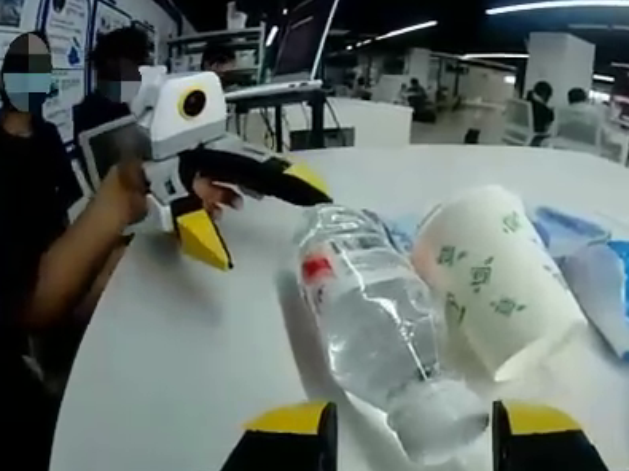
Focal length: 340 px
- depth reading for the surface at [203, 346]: 20.1 cm
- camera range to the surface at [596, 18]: 291.2 cm
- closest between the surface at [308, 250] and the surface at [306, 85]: the surface at [308, 250]
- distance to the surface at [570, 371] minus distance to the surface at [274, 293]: -10.9 cm
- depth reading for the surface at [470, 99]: 477.2 cm
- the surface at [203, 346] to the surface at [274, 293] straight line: 6.9 cm
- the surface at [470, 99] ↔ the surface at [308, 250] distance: 566.5 cm
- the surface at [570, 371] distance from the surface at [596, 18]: 578.9 cm
